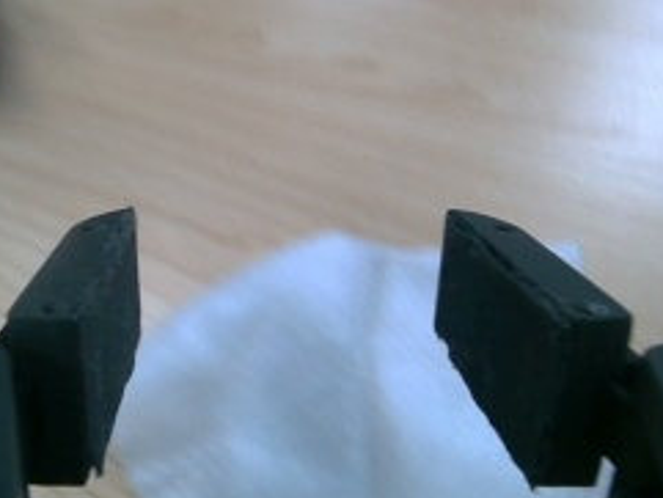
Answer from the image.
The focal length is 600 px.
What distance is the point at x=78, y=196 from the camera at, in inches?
7.4 in
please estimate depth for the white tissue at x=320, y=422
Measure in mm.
147 mm
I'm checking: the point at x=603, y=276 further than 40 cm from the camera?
no
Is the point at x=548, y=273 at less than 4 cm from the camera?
no
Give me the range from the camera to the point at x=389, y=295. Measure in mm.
169 mm
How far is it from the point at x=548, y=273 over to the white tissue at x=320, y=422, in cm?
8.1 cm
